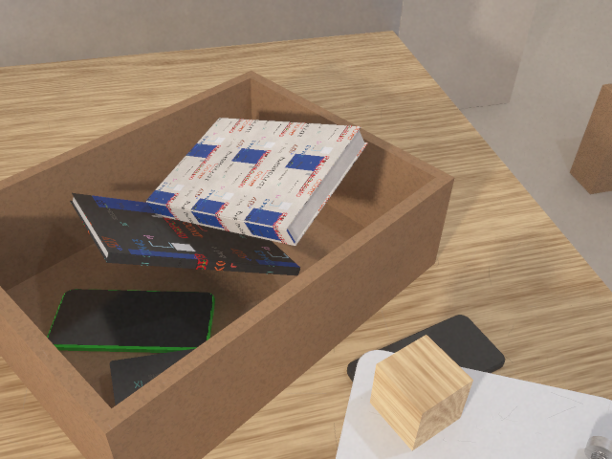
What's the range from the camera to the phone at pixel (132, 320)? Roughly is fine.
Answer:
The depth of the phone at pixel (132, 320) is 63 cm.
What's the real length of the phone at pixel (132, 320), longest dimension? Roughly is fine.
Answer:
The estimated length of the phone at pixel (132, 320) is 15 cm.
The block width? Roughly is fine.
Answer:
From the image, the width of the block is estimated at 6 cm.
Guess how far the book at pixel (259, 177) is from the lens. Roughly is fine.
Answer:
The camera is separated from the book at pixel (259, 177) by 59 cm.
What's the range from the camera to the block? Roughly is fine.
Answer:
The block appears at a camera distance of 40 cm.
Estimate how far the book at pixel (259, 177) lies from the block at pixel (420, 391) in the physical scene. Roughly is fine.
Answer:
Between the block at pixel (420, 391) and the book at pixel (259, 177), the distance is 27 cm.
